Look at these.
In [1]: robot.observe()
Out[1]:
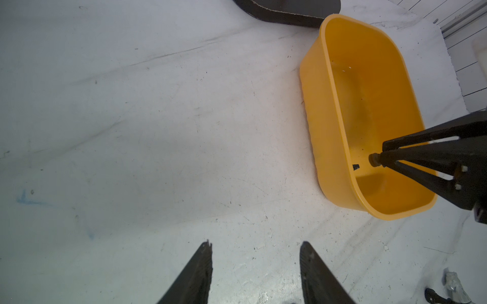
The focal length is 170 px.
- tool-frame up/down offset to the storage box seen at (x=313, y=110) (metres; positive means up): 0.033
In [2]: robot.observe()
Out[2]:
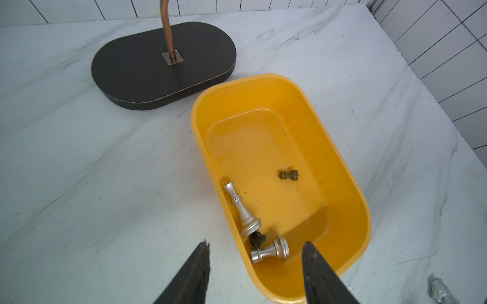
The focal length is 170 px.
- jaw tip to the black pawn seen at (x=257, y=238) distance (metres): 0.124
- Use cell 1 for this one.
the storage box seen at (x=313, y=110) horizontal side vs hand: right
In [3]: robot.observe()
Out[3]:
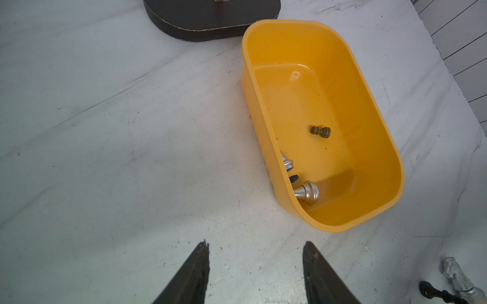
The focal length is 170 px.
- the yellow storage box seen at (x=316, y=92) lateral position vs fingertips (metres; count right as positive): 0.110
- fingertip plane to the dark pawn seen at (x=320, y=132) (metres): 0.177
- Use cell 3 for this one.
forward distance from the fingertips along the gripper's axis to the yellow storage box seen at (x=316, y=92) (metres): 0.230
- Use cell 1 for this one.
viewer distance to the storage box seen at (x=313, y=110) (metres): 0.221
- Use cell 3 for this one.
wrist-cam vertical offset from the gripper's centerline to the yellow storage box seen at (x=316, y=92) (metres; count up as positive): 0.043
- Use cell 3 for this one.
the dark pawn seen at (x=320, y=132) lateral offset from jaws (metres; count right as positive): 0.105
